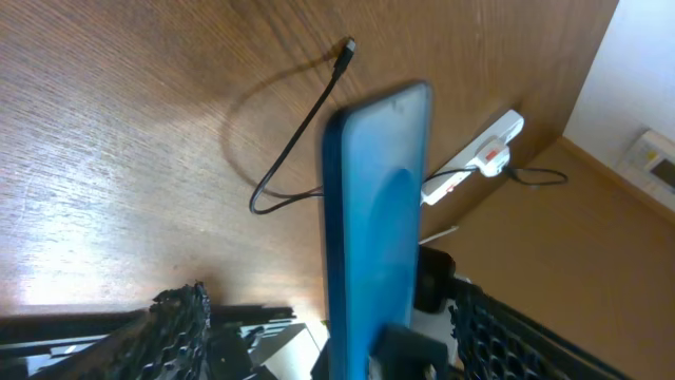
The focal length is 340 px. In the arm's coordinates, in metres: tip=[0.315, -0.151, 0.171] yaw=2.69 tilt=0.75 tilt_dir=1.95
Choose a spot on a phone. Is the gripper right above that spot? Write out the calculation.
Phone: at (373, 149)
Going straight down, the gripper lands at: (144, 23)
Gap right in the image ≈ 0.033 m
Gap up in the image ≈ 0.022 m (measured parallel to the ground, though from here the point appears below the landing spot)
Image right, in the arm's axes = (cos(yaw), sin(yaw)) = (cos(2.69), sin(2.69)) = (-0.900, 0.436)
Image up, in the arm's axes = (-sin(yaw), cos(yaw)) = (-0.436, -0.900)
Move = gap right × image right + gap up × image up = 0.033 × (-0.900, 0.436) + 0.022 × (-0.436, -0.900) = (-0.039, -0.005) m
Goal = tip + move = (0.315, -0.151) + (-0.039, -0.005) = (0.276, -0.156) m
Length of the move = √((-0.039)² + (-0.005)²) = 0.039 m
Lined up (within 0.02 m)? 0.039 ≥ 0.02, so no
